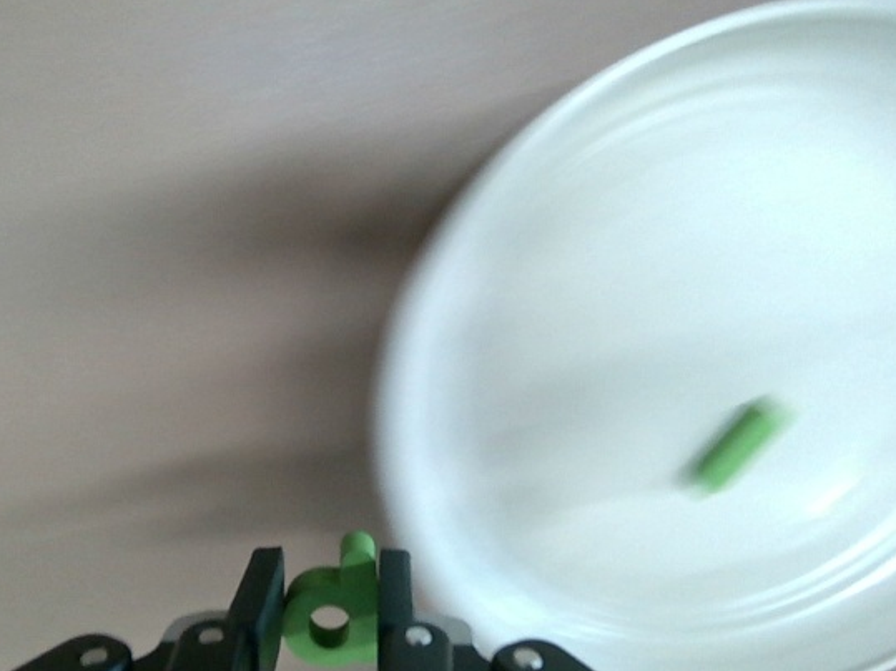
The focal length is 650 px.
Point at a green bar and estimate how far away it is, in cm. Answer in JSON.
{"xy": [762, 419], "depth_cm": 18.8}
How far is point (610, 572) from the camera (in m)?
0.20
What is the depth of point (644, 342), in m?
0.18
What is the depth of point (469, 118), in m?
0.17
